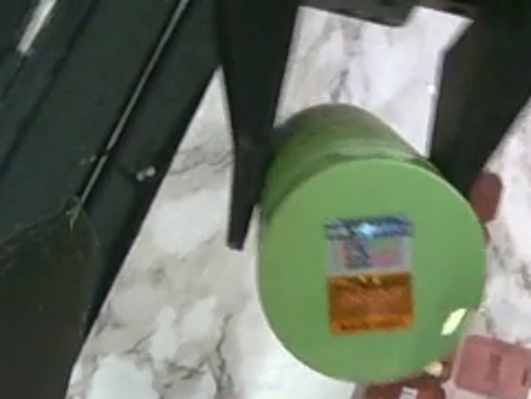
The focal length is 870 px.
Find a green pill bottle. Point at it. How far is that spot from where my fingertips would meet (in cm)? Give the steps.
Where the fingertips would meet: pixel (334, 234), depth ≈ 14.9 cm
Green pill bottle: pixel (371, 247), depth ≈ 17.9 cm
Forward = object depth - fingertip depth = 17.9 - 14.9 = 3.0 cm
Right of the fingertips ≈ 0.6 cm
Down from the fingertips ≈ 0.7 cm
Distance = √(forward² + right² + down²) = √(3.0² + 0.6² + 0.7²) = 3.1 cm
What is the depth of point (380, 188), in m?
0.178
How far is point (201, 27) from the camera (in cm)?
49.6
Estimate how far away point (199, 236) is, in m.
0.459
